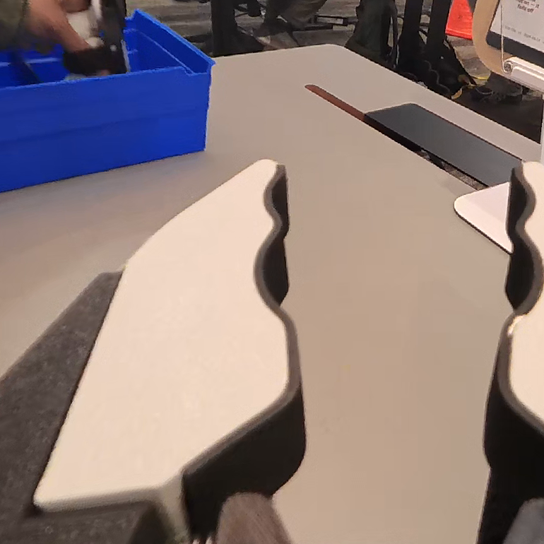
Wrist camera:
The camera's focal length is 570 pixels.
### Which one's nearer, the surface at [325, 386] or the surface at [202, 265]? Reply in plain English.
I'd say the surface at [202, 265].

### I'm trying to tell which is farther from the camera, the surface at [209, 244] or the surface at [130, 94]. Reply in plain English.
The surface at [130, 94].

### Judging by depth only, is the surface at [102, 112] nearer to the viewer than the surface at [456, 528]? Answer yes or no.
No.

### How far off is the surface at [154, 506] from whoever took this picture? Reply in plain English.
Estimated at 2.7 inches.

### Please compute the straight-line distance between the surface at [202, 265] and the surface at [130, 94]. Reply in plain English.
Best guess: 20.1 inches.

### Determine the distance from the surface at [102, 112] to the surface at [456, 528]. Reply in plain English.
Somewhere around 18.1 inches.

